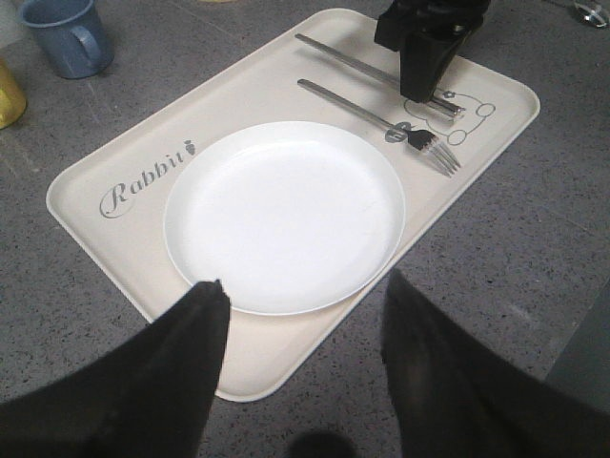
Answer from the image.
1. Find the true width of the plate. Answer in cm. Roughly is fine. Tell me briefly.
Close to 18 centimetres.
